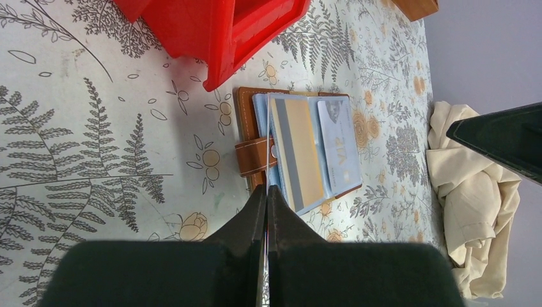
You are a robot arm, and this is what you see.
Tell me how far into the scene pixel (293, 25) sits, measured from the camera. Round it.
Around 0.25 m.
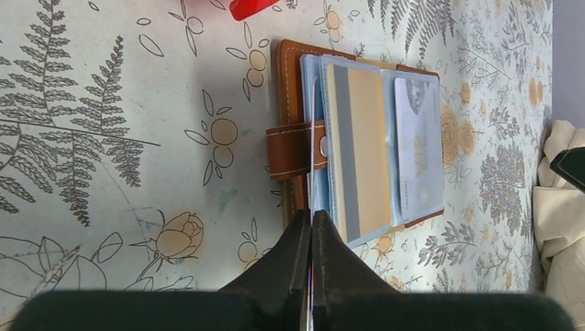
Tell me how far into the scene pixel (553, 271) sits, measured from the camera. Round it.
Around 0.48 m.
